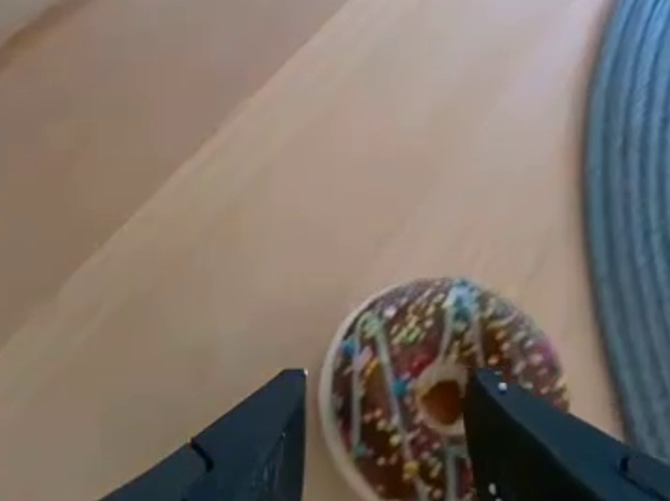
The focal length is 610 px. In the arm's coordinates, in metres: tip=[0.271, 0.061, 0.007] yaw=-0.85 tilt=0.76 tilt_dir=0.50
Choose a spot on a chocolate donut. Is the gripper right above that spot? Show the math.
Chocolate donut: at (434, 329)
Spot straight below the gripper: (359, 405)
Error right in the image ≈ 0.015 m
Error up in the image ≈ 0.015 m
Image right, in the arm's axes = (cos(yaw), sin(yaw)) = (cos(-0.85), sin(-0.85)) = (0.660, -0.751)
Image up, in the arm's axes = (-sin(yaw), cos(yaw)) = (0.751, 0.660)
Move = error right × image right + error up × image up = 0.015 × (0.660, -0.751) + 0.015 × (0.751, 0.660) = (0.021, -0.001) m
New position = tip + move = (0.271, 0.061) + (0.021, -0.001) = (0.292, 0.060) m
Distance to move = √(0.021² + (-0.001)²) = 0.021 m
Lined up (within 0.02 m)? 0.021 ≥ 0.02, so no
